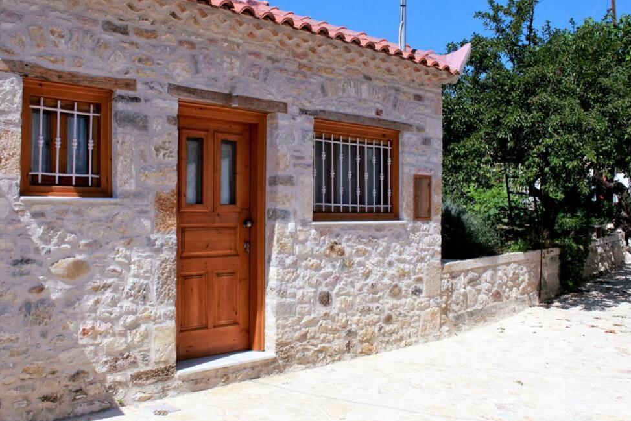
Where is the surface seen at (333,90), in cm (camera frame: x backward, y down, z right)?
(-581, -124, 19)

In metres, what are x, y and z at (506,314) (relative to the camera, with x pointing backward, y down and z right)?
(-8.28, 1.54, 2.81)

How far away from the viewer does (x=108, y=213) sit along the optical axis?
4264 millimetres

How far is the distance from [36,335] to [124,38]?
2.31 metres

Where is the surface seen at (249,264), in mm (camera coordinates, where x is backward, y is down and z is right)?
(-5436, 522, -642)

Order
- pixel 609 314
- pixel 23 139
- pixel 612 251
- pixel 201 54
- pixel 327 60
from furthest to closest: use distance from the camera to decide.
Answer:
pixel 612 251 → pixel 609 314 → pixel 327 60 → pixel 201 54 → pixel 23 139

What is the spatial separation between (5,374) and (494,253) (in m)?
7.47

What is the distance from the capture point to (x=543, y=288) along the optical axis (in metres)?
9.50

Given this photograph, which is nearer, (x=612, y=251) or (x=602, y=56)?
(x=602, y=56)

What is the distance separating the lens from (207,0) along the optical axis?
4.50 m

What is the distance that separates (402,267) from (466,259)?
5.99ft

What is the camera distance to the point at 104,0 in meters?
4.21

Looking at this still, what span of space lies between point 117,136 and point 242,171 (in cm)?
137

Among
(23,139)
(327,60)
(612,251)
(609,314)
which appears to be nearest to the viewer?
(23,139)

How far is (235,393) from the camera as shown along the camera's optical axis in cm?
474

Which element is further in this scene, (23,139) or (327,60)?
(327,60)

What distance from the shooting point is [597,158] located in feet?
24.9

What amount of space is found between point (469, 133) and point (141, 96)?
607cm

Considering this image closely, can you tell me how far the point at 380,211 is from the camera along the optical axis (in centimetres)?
652

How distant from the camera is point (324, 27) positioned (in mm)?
5313

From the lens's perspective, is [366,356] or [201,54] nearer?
[201,54]

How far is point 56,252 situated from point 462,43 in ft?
28.0

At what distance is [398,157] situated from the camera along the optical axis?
21.6 feet
